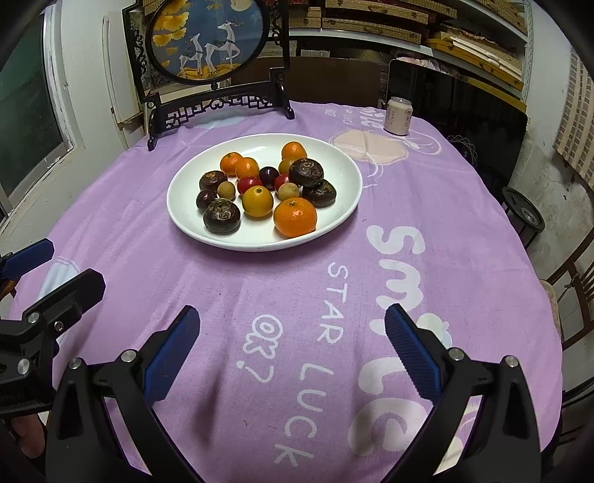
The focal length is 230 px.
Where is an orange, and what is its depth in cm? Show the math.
Pixel: (296, 217)
Opposite edges: (274, 222), (316, 211)
Apparent span = sqrt((316 - 274)^2 + (222 - 211)^2) = 43 px
Physical span: about 4.3 cm
Depth = focal length * physical span / apparent span = 230 * 4.3 / 43 = 23.0 cm
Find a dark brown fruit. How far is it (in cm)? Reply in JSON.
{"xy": [221, 215], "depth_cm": 23.3}
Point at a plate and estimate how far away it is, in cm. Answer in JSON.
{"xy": [256, 235], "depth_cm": 24.5}
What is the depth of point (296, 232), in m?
0.224
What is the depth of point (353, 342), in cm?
17.3
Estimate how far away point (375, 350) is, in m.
0.166
